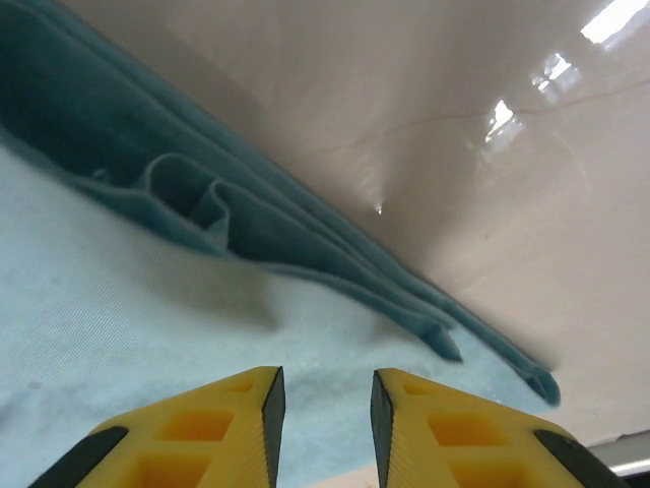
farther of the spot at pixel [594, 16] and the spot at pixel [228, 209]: the spot at pixel [228, 209]
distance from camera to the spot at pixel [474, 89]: 0.073m
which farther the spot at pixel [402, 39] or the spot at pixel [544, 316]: the spot at pixel [544, 316]
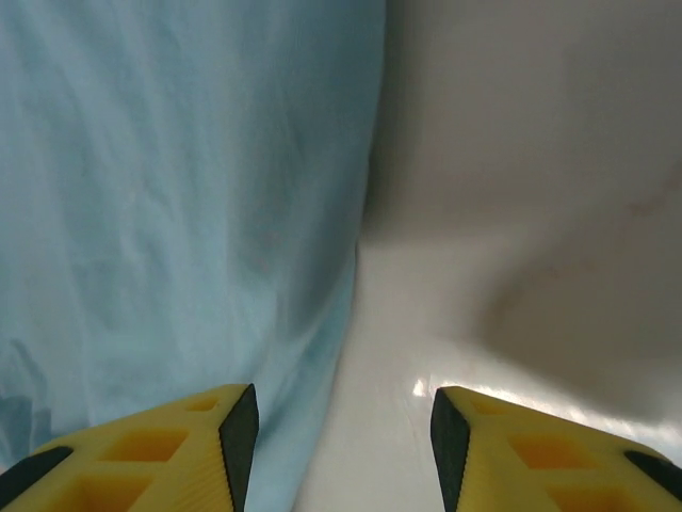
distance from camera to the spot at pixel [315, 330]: 0.125m
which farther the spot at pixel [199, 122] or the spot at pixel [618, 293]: the spot at pixel [199, 122]
